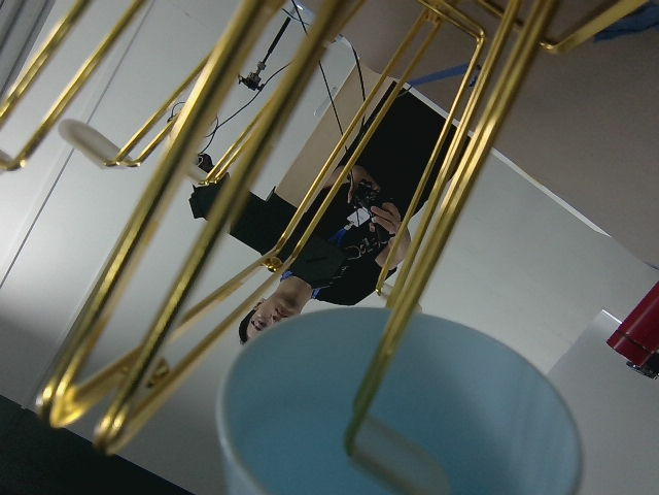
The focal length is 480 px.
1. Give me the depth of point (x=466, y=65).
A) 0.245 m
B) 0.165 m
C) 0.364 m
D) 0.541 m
C
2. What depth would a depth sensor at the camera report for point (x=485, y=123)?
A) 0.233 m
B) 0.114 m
B
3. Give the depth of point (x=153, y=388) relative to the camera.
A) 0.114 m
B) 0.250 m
A
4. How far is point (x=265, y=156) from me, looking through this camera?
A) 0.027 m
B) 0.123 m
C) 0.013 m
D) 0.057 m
B
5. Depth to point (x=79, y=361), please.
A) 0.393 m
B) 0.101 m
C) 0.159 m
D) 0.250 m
B
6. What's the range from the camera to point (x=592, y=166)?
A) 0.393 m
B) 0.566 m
A
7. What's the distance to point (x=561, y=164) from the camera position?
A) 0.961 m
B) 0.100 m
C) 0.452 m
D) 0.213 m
C
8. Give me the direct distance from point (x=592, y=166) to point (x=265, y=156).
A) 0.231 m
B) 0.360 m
B
